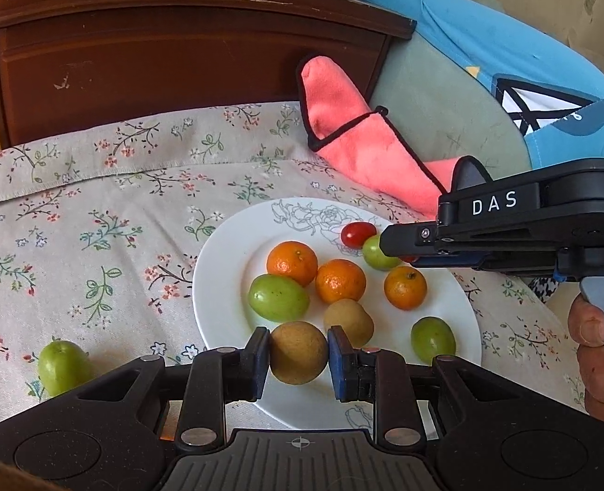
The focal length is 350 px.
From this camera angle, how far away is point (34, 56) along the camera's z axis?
0.665 ft

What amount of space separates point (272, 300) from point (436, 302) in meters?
0.14

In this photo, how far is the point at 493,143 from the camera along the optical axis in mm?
337

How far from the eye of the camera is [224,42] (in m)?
0.30

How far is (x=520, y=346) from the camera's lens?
25.2cm

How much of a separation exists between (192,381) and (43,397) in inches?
5.42

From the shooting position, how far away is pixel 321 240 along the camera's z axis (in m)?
0.28

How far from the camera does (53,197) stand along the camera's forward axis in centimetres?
24.9

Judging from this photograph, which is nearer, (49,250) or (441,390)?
(441,390)

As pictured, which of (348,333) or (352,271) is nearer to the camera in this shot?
(348,333)

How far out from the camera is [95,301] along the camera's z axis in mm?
194

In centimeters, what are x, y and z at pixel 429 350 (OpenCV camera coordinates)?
(8.1, 6.6, 20.3)

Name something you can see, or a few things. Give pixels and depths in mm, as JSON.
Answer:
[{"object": "white plate", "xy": [226, 255], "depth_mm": 233}, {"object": "green fruit", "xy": [61, 367], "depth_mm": 132}, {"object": "round brown fruit", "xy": [299, 358], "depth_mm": 131}, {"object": "brown wooden cabinet", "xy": [184, 64], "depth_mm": 295}]

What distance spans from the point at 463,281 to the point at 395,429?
27.1 centimetres

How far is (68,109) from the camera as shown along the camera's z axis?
10.16 inches

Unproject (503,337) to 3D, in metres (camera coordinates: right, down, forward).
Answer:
(0.173, 0.078, 0.257)

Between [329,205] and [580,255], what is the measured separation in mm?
215

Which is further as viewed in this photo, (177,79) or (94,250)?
(177,79)
